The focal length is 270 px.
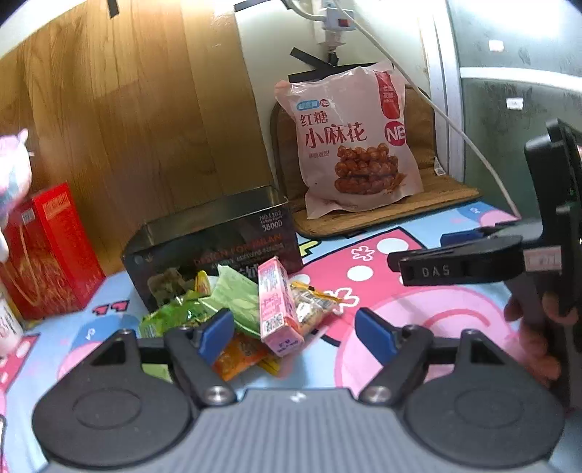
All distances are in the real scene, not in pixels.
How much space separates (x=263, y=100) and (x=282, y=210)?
0.254 m

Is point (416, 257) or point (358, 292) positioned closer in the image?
point (416, 257)

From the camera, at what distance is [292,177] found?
48.0 cm

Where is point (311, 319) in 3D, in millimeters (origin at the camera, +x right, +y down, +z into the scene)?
(12, 61, 230)

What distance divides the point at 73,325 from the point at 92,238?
186mm

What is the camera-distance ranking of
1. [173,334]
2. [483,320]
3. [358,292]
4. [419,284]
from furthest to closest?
[358,292], [483,320], [419,284], [173,334]

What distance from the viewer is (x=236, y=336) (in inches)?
8.56

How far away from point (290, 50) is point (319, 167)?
23.4cm

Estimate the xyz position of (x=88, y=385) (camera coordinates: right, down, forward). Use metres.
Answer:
(-0.056, 0.036, 0.049)

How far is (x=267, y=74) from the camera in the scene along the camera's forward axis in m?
0.400

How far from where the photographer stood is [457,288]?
24.1 centimetres

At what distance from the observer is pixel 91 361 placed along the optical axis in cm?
6.4

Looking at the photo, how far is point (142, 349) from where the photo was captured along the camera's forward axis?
0.277 feet

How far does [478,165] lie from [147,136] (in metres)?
0.648

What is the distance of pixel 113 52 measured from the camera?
28.0 centimetres

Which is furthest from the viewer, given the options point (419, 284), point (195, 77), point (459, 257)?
point (195, 77)

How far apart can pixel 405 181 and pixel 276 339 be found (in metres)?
0.370

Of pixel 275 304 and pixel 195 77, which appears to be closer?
pixel 275 304

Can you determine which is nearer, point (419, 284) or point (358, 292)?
point (419, 284)

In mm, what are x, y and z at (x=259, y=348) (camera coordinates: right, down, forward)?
(-31, 79, 206)

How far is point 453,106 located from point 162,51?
1.897 feet

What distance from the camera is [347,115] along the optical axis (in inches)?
15.24

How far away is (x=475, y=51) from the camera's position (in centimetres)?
33.5
